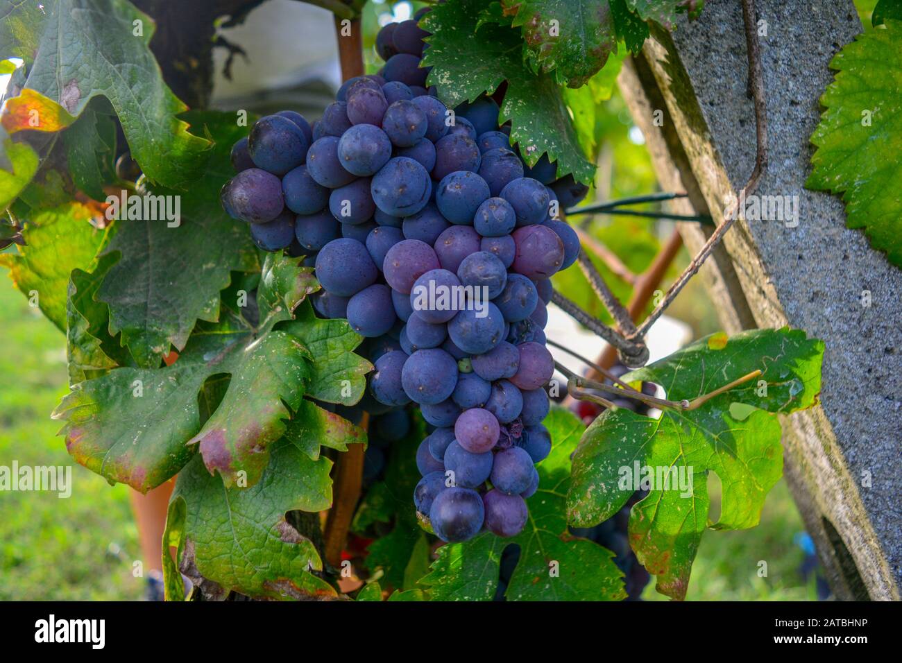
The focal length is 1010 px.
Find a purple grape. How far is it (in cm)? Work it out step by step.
Location: (277, 144)
Endpoints: (251, 129), (303, 159)
Size in the image = √((303 - 251)² + (159 - 129)²) = 60 px
Real size ≈ 1.8 cm
Depth = focal length × real size / size in the image = 1010 × 1.8 / 60 = 30.3 cm
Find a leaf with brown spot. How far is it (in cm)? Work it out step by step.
Location: (696, 447)
Endpoints: (591, 526), (802, 333)
Size in the image = √((802 - 591)² + (526 - 333)²) = 286 px
Real size ≈ 9.3 cm
Depth = focal length × real size / size in the image = 1010 × 9.3 / 286 = 32.8 cm
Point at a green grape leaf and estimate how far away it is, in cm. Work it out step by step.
Location: (171, 410)
Endpoints: (73, 456), (343, 332)
Size in the image = √((343 - 73)² + (456 - 332)²) = 297 px
Real size ≈ 9.0 cm
Depth = focal length × real size / size in the image = 1010 × 9.0 / 297 = 30.6 cm
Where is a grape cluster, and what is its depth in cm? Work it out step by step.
Location: (427, 269)
Endpoints: (352, 81), (525, 521)
Size in the image = √((525 - 352)² + (521 - 81)²) = 473 px
Real size ≈ 13.9 cm
Depth = focal length × real size / size in the image = 1010 × 13.9 / 473 = 29.7 cm
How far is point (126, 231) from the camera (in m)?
0.342
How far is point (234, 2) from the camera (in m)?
0.408
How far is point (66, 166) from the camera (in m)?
0.329
